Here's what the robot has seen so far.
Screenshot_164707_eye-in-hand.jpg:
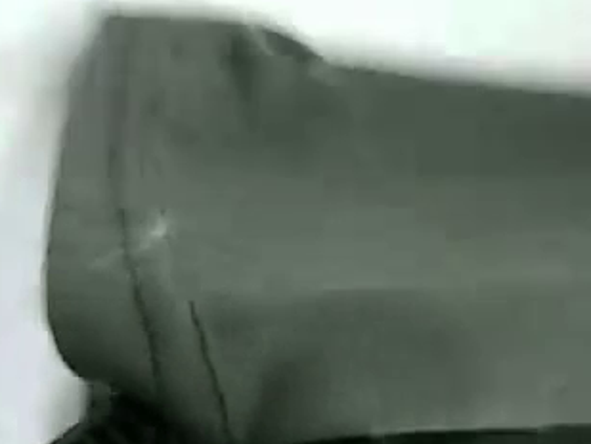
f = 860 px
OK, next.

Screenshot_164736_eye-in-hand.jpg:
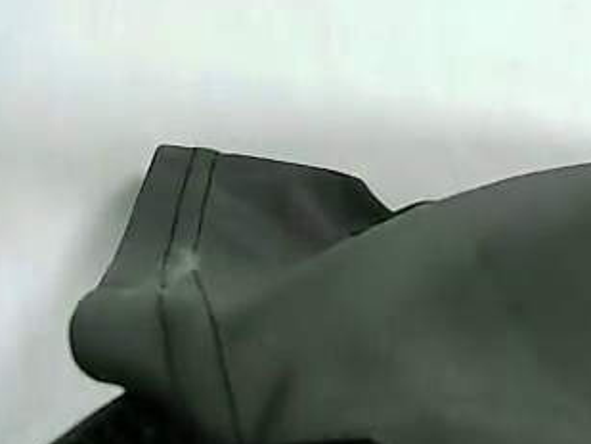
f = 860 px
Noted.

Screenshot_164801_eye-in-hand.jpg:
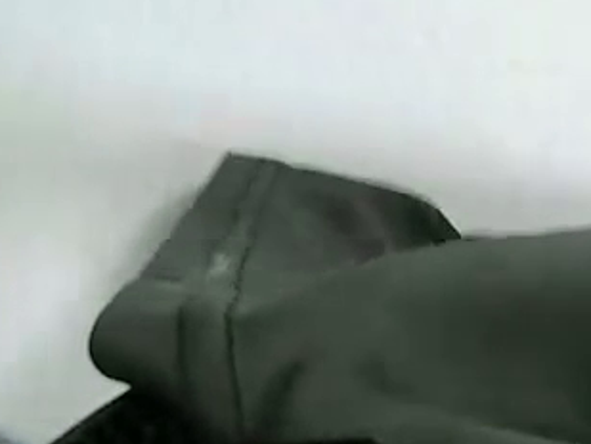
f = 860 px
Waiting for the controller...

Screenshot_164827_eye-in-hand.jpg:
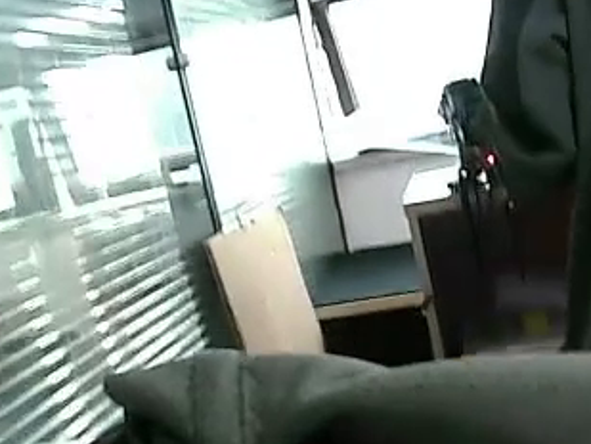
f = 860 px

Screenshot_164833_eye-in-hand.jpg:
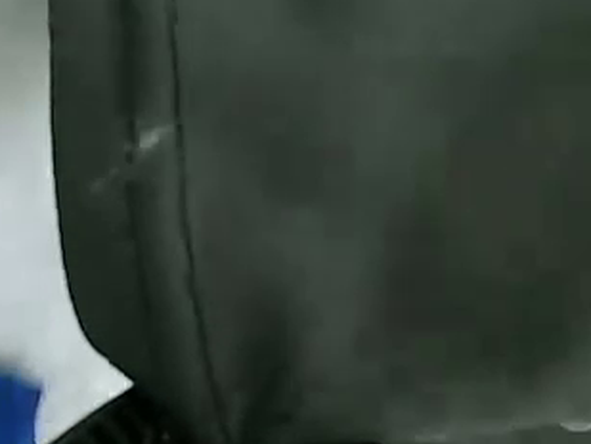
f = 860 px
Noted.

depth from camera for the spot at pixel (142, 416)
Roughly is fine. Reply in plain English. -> The depth is 118 millimeters.
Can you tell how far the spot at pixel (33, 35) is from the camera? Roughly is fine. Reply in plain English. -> The camera is 182 millimeters from the spot at pixel (33, 35).
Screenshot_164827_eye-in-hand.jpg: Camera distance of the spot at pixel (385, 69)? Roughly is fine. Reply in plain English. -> I'd estimate 3176 millimeters.
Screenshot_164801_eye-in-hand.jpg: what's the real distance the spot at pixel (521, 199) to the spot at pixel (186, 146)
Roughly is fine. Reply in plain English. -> Roughly 112 millimeters in a straight line.
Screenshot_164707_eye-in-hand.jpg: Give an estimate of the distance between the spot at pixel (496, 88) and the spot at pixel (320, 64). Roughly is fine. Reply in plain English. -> Close to 53 millimeters.
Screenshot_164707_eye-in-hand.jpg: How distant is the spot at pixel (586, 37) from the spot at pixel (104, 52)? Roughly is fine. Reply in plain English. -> Just about 144 millimeters.
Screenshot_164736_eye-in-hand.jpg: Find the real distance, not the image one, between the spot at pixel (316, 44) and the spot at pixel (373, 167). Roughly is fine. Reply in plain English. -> It's about 45 millimeters.
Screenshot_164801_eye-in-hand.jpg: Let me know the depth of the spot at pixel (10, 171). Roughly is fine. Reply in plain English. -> The camera is 288 millimeters from the spot at pixel (10, 171).
